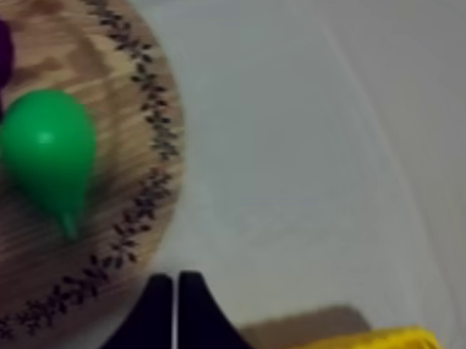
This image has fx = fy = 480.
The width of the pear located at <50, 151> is 7cm.
